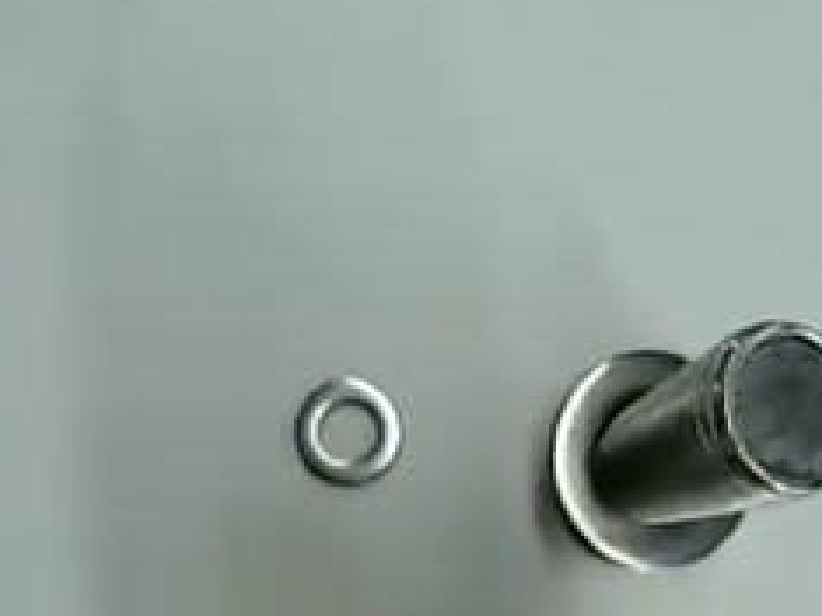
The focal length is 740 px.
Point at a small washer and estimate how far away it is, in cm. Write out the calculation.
Pixel: (344, 393)
Edges: (295, 432), (400, 432)
Size in the image = 400 - 295 = 105 px
Actual size: about 1.9 cm
Distance from the camera = focal length * actual size / size in the image = 740 * 1.9 / 105 = 13.4 cm
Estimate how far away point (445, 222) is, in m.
0.145
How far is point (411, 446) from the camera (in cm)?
13.4
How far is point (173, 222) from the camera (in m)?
0.147
